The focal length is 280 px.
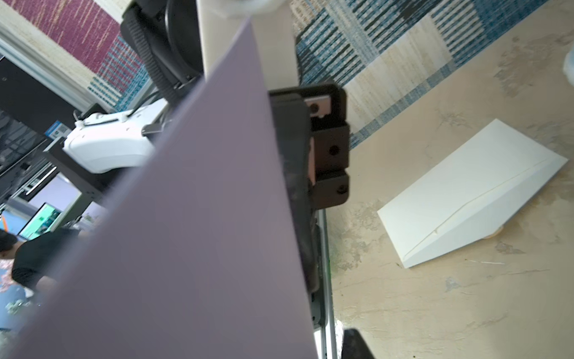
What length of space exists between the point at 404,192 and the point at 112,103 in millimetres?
677

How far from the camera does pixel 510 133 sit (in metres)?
0.382

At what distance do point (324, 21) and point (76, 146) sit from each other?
474 mm

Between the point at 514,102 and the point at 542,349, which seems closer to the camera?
the point at 542,349

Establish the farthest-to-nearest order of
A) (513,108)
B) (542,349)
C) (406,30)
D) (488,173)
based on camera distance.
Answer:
(406,30)
(513,108)
(488,173)
(542,349)

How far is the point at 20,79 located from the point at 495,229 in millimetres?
1028

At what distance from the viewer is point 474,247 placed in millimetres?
332

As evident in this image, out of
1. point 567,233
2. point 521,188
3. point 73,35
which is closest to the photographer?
point 567,233

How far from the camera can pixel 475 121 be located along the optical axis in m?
0.443

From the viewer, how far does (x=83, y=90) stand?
26.90 inches

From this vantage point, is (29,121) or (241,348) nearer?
(241,348)

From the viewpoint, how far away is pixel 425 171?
45.8 centimetres

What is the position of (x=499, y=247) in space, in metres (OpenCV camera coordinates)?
(0.243, 0.073, 0.311)

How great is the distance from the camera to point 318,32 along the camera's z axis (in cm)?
58.9

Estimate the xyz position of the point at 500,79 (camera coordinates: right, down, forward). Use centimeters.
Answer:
(35.0, -15.2, 45.5)

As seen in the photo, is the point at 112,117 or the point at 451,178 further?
the point at 451,178

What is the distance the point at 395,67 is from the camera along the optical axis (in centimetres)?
61.6

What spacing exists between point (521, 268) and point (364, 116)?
0.465 m

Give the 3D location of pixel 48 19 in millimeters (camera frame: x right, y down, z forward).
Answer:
(-475, -298, 599)

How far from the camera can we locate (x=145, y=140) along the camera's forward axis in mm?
310

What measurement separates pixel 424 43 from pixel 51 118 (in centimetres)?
92.7

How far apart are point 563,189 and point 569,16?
11.96 inches

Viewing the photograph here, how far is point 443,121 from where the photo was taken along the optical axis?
1.618ft
